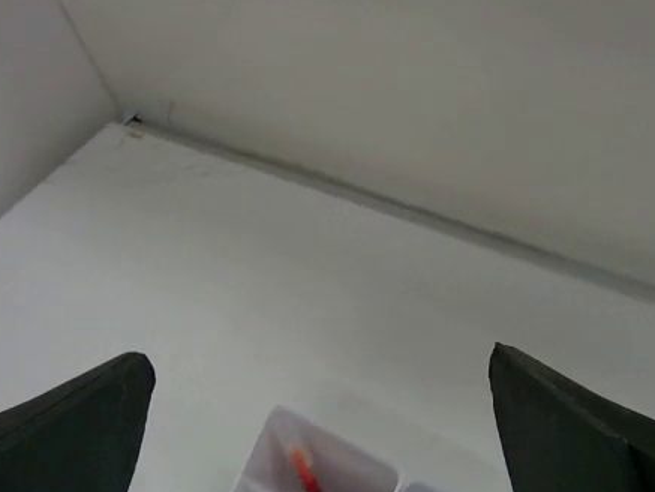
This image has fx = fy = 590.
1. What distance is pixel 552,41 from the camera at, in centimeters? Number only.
43.7
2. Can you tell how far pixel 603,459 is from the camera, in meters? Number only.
0.083
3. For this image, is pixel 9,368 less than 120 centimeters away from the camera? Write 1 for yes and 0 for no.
1
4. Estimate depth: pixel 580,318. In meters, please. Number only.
0.529
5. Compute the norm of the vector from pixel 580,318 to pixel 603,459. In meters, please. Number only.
0.486
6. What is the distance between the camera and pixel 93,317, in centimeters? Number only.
61.1
